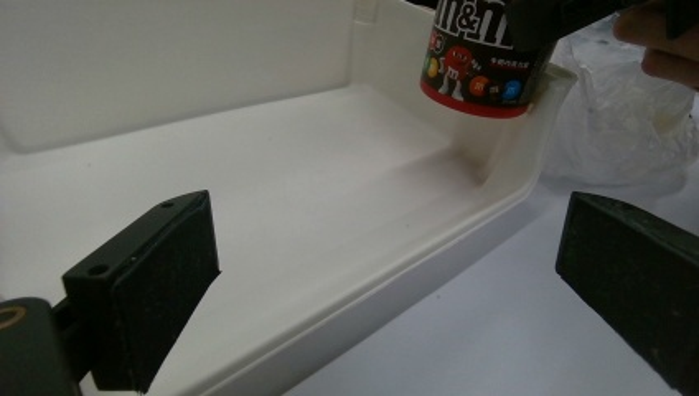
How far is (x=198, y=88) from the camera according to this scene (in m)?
0.26

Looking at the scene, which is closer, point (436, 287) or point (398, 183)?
point (436, 287)

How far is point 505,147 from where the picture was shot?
226 mm

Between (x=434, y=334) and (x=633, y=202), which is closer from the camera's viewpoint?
(x=434, y=334)

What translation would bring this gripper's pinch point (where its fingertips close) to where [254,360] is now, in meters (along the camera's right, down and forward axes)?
(-0.042, 0.049, 0.009)

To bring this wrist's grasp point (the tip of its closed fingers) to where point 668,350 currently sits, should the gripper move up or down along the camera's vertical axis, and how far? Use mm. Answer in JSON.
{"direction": "down", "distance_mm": 23}

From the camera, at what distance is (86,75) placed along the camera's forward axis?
214 millimetres

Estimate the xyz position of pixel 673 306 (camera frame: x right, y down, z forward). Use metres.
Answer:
(0.061, 0.020, 0.066)

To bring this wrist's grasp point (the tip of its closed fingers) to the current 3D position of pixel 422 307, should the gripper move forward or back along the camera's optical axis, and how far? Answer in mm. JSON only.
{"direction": "forward", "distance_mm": 60}

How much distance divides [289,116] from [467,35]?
6.05 inches

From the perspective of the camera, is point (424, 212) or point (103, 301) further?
point (424, 212)

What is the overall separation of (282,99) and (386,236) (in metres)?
0.16

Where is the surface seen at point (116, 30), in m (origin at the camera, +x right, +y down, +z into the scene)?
(-0.139, -0.100, 0.212)

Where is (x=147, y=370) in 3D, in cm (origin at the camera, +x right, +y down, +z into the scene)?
(-3.8, 3.3, 6.7)

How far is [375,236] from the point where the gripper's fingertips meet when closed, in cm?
8.9

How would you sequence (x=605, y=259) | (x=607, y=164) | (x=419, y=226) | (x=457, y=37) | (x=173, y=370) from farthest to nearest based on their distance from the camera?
(x=607, y=164), (x=419, y=226), (x=457, y=37), (x=173, y=370), (x=605, y=259)

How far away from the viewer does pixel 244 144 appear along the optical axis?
0.818 feet

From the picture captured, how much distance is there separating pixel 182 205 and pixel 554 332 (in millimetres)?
174

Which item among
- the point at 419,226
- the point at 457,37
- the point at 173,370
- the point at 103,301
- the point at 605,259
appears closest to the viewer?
the point at 103,301

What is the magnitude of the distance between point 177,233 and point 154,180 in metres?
0.16

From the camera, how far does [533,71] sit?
179 mm

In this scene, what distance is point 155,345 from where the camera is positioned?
69mm

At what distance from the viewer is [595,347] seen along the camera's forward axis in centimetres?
16.6

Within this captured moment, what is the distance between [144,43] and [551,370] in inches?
11.32

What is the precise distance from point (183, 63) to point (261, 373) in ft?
0.68

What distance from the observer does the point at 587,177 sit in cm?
25.3

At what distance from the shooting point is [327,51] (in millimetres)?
306
